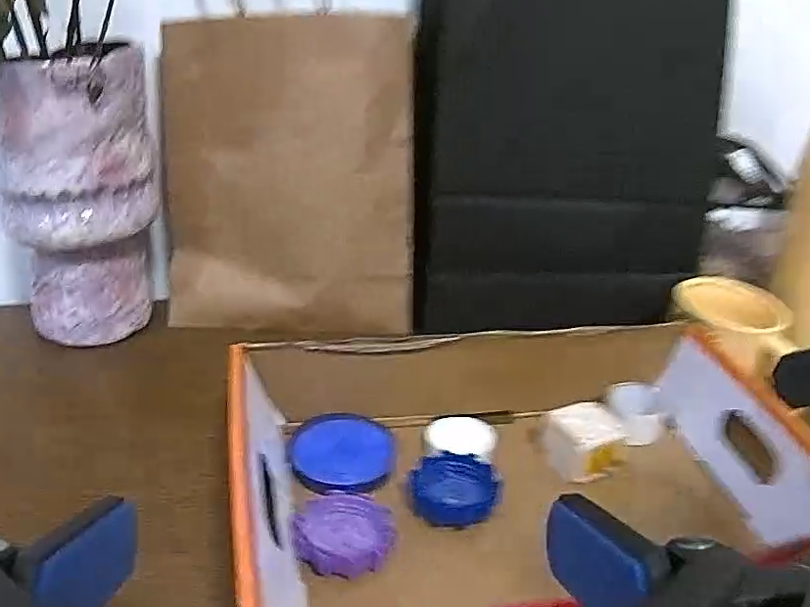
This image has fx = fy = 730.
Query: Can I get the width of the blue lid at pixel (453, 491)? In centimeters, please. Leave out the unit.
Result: 5.2
